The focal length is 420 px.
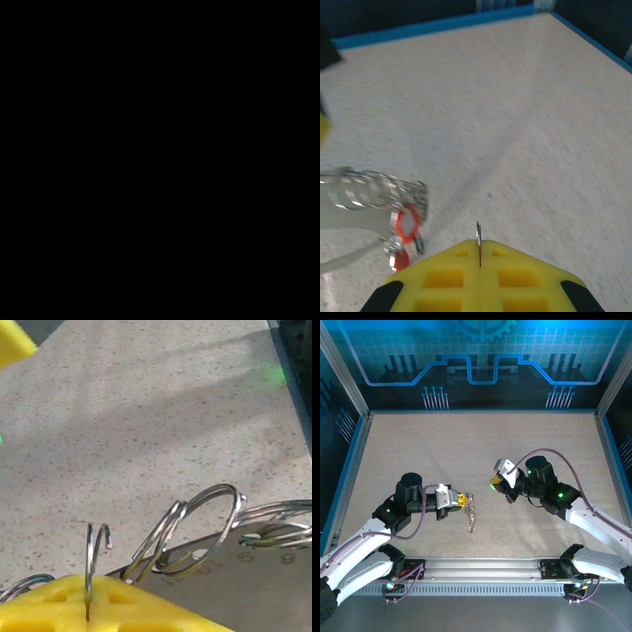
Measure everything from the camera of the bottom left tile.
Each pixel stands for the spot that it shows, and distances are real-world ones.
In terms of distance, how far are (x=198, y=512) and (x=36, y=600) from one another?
0.283m

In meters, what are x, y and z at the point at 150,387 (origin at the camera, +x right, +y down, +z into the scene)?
(-0.006, -0.099, 0.469)

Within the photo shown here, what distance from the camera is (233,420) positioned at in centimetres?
42.2

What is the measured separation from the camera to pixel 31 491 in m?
0.379

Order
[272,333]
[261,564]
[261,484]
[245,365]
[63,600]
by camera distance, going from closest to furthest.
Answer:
[63,600], [261,564], [261,484], [245,365], [272,333]

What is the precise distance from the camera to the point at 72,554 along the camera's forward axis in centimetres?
33.3

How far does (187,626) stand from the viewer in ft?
0.238

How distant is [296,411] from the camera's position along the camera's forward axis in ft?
1.395

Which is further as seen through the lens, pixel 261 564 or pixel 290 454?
pixel 290 454

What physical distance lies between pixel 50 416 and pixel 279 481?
0.240 metres

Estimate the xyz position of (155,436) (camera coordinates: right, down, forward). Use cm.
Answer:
(-0.1, -3.9, 41.5)

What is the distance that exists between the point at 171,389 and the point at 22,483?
0.192 metres

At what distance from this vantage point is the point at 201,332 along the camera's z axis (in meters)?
0.536

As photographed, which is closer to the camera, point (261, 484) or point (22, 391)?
point (261, 484)

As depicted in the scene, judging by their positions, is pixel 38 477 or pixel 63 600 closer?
pixel 63 600

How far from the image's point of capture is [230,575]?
0.117 meters

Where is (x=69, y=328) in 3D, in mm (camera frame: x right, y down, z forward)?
(-123, -212, 578)

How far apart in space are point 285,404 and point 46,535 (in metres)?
0.263

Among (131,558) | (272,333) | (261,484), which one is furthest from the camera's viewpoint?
(272,333)

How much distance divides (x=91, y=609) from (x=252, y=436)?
1.149 feet

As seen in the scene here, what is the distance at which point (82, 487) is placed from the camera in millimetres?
380

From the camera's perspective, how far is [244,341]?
0.513 metres

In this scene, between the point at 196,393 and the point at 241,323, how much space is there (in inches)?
5.87
